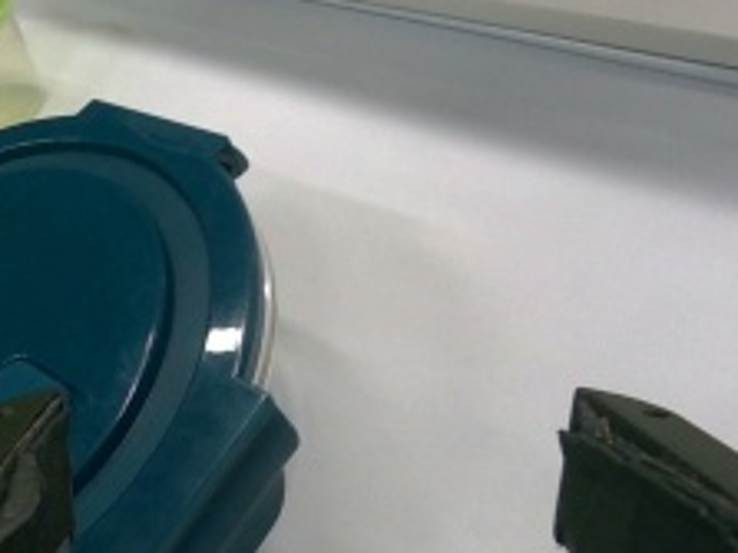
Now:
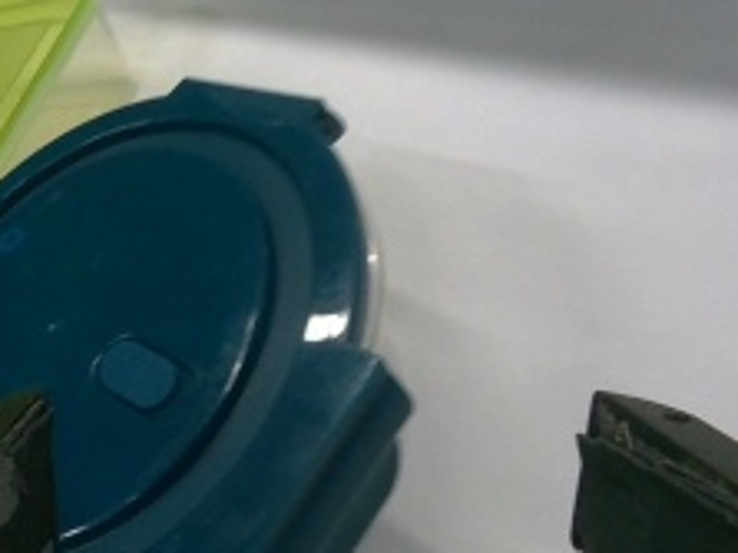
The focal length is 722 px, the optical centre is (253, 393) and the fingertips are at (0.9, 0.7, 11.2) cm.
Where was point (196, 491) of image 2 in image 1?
[83, 517]
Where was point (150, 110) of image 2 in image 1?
[56, 128]
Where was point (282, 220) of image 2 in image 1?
[182, 250]
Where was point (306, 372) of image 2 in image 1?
[197, 403]
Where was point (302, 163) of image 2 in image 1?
[205, 196]
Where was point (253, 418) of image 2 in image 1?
[144, 446]
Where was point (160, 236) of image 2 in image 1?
[59, 257]
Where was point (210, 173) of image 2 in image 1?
[113, 198]
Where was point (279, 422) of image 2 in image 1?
[169, 451]
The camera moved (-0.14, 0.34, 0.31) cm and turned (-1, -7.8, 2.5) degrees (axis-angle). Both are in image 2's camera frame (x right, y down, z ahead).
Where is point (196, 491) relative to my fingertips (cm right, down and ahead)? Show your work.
Same point in image 1: (83, 517)
Lens distortion: small
Without the rotation = (83, 517) rotated by (1, 7.8, -2.5) degrees = (190, 507)
Parallax in y = 507 - 491 = 16 px
Pixels from centre = 507 - 393 = 114 px
Depth = (focal length * move down - pixels from centre * move ahead) / parallax = (722 * 0.34 - 114 * 0.31) / 16 = (245.48 - 35.34) / 16 = 210.14 / 16 = 13.1 cm
Right of the camera = (x - centre x) * depth / focal length = (196 - 253) * 13.1 / 722 = -1.0 cm
Down from the camera = (y - centre y) * depth / focal length = (491 - 393) * 13.1 / 722 = 1.8 cm
Offset = (right, down, depth) - fingertips = (-1.0, 1.8, 13.1) - (0.9, 0.7, 11.2) = (-1.9, 1.1, 1.9) cm
Would the fingertips close on that exact spot? maybe
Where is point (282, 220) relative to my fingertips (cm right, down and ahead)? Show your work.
Same point in image 1: (182, 250)
Lens distortion: small
Without the rotation = (182, 250) rotated by (1, 7.8, -2.5) degrees = (274, 239)
Parallax in y = 239 - 220 = 19 px
Pixels from centre = 239 - 393 = -154 px
Depth = (focal length * move down - pixels from centre * move ahead) / parallax = (722 * 0.34 - (-154) * 0.31) / 19 = (245.48 - (-47.74)) / 19 = 293.22 / 19 = 15.4 cm
Right of the camera = (x - centre x) * depth / focal length = (282 - 253) * 15.4 / 722 = 0.6 cm
Down from the camera = (y - centre y) * depth / focal length = (220 - 393) * 15.4 / 722 = -3.7 cm
Offset = (right, down, depth) - fingertips = (0.6, -3.7, 15.4) - (0.9, 0.7, 11.2) = (-0.3, -4.4, 4.2) cm
Would the fingertips close on that exact spot? no
